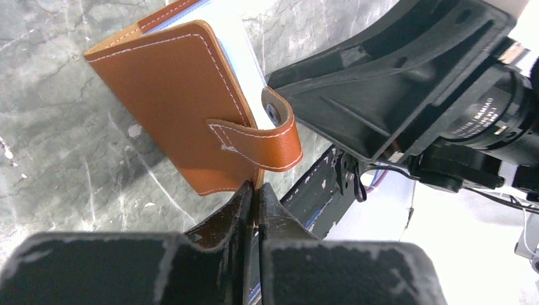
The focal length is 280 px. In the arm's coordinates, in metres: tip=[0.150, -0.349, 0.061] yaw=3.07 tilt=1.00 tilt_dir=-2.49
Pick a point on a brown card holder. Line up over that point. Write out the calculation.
Brown card holder: pixel (163, 69)
Spot straight below the gripper: (231, 176)
Error right in the picture ≈ -0.041 m
Error up in the picture ≈ 0.060 m
Picture right, in the arm's axes = (cos(yaw), sin(yaw)) = (cos(3.07), sin(3.07)) = (-0.997, 0.072)
Picture up, in the arm's axes = (-sin(yaw), cos(yaw)) = (-0.072, -0.997)
Move = error right × picture right + error up × picture up = -0.041 × (-0.997, 0.072) + 0.060 × (-0.072, -0.997) = (0.037, -0.063) m
Target = tip + move = (0.150, -0.349) + (0.037, -0.063) = (0.187, -0.412) m
Distance to move = √(0.037² + (-0.063)²) = 0.073 m
Lined up before the move (within 0.02 m)? 0.073 ≥ 0.02, so no
